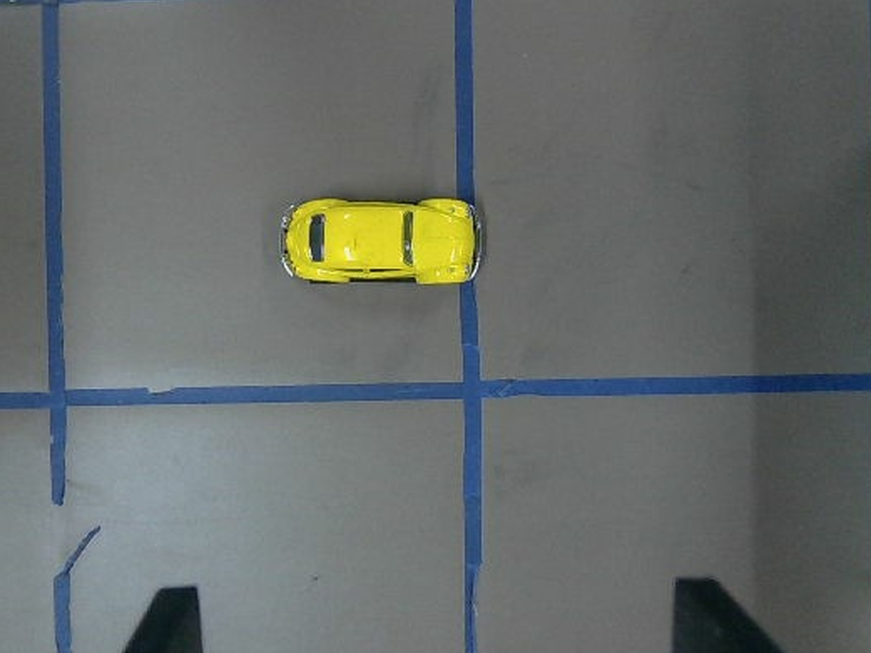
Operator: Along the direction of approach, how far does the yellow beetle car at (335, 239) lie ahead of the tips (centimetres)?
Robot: 27.3 centimetres
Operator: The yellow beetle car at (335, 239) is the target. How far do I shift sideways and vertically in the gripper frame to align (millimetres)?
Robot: 35 millimetres left, then 77 millimetres up
